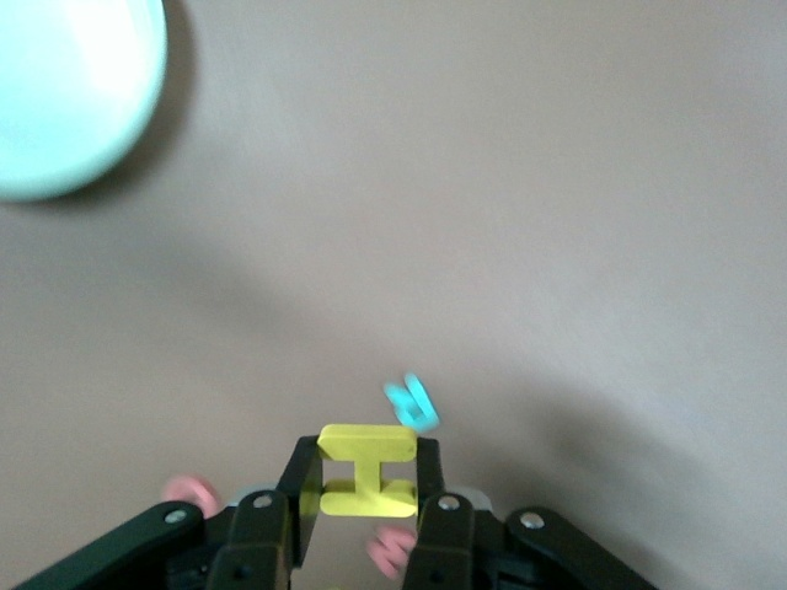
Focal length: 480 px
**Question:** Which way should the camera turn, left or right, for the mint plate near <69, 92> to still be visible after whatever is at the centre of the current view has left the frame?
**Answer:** left

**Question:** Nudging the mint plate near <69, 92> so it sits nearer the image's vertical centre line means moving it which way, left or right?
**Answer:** right

